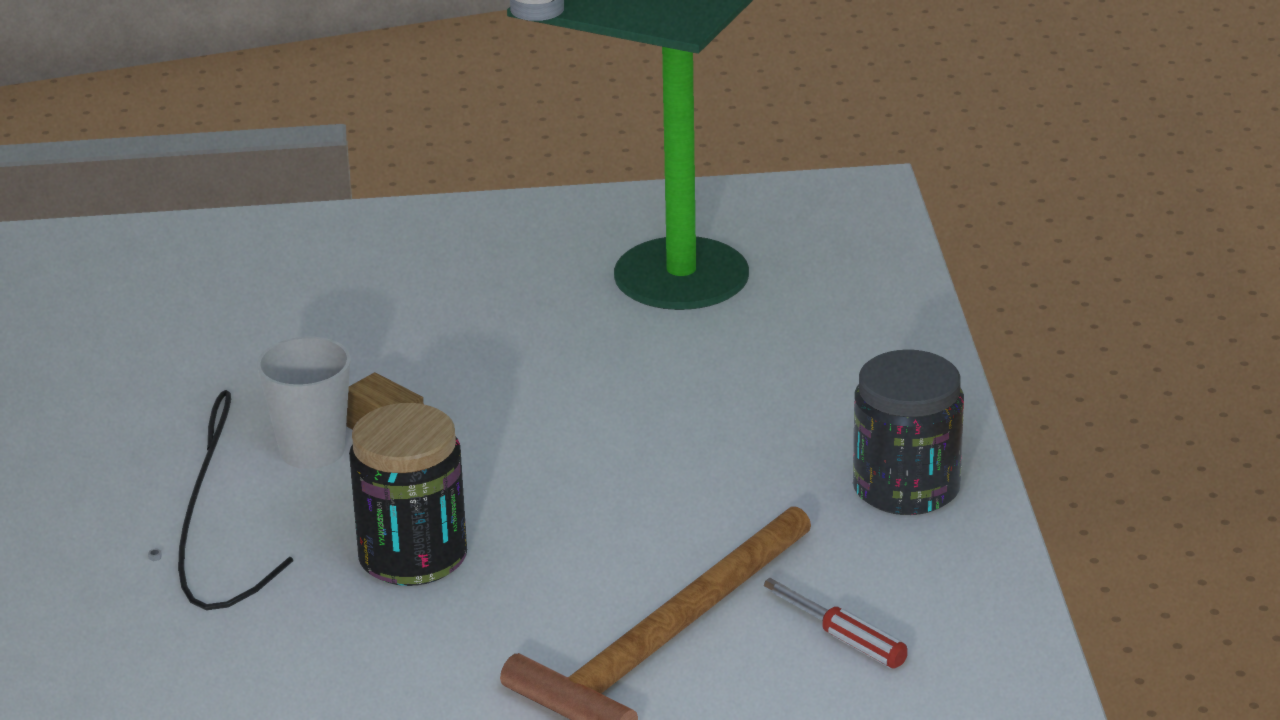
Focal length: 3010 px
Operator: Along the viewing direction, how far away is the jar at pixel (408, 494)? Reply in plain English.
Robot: 230 cm from the camera.
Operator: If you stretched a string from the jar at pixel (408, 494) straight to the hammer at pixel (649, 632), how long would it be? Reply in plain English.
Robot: 21 cm
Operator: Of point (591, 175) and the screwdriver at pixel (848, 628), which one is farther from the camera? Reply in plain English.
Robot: Point (591, 175) is more distant.
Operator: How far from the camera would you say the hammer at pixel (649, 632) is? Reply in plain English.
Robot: It's about 226 cm away.
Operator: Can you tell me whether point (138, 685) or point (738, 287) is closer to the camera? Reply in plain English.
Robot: It looks like point (138, 685) is nearer.
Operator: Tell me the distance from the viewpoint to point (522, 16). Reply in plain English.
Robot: The camera is 249 cm from point (522, 16).
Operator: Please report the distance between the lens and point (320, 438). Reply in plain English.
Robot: Somewhere near 248 cm.
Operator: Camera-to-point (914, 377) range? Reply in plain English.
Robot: Its depth is about 239 cm.
